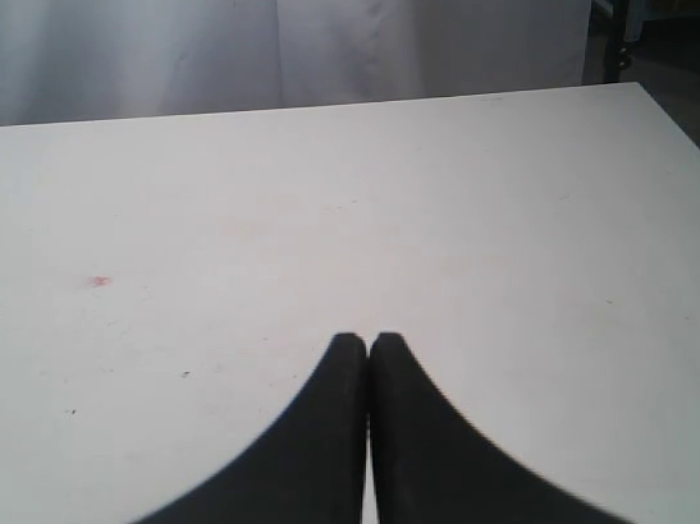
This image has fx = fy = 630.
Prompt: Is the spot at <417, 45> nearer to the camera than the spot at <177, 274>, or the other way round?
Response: spot at <177, 274>

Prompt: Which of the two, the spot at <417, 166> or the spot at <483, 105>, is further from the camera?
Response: spot at <483, 105>

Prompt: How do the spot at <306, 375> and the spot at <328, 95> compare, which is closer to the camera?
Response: spot at <306, 375>

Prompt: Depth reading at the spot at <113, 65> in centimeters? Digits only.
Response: 82.2

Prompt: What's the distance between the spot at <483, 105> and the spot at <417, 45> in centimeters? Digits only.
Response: 20.2

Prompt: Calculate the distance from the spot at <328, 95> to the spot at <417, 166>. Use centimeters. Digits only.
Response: 32.6

